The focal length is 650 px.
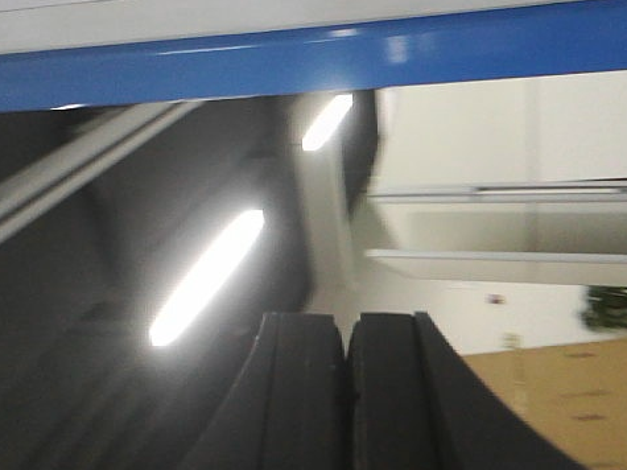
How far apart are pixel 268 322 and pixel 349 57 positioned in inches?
14.32

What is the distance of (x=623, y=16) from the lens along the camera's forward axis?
41.0cm

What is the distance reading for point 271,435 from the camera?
8.8cm

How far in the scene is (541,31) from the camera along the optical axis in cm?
39.9

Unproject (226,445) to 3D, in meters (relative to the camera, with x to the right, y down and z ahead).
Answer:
(-0.011, 0.027, 0.086)

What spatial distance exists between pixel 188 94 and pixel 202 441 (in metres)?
0.413

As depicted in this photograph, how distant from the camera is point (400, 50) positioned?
17.29 inches

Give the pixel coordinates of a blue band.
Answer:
[453,48]

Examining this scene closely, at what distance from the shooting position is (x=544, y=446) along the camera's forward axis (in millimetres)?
81

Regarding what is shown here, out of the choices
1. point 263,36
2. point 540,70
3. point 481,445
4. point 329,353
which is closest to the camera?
point 481,445

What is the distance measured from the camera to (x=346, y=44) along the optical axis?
1.486ft

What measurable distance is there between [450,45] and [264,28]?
13.6cm

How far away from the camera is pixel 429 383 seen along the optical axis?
0.314 ft

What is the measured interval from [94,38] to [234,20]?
0.115 metres

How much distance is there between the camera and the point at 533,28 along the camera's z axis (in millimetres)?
400

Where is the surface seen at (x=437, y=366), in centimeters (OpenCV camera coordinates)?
(1.9, 2.0, 9.9)

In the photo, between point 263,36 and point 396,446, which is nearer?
point 396,446
